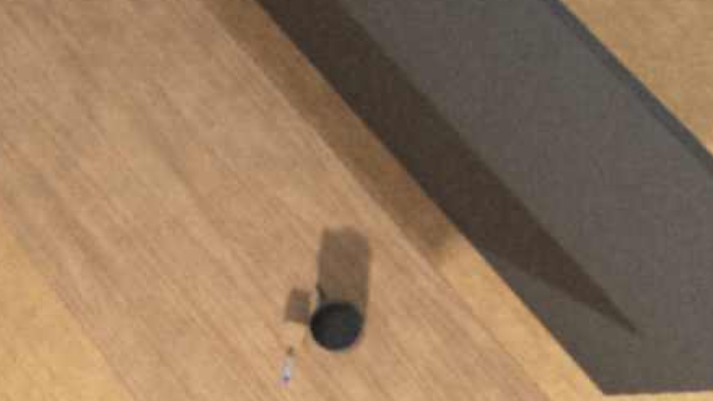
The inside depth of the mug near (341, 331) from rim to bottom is 6.7 centimeters.
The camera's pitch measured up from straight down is 17 deg.
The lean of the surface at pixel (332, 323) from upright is 90 deg.
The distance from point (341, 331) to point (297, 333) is 7.6 centimeters.
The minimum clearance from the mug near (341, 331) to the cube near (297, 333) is 1.0 centimeters.
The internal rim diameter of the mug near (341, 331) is 8.3 centimeters.
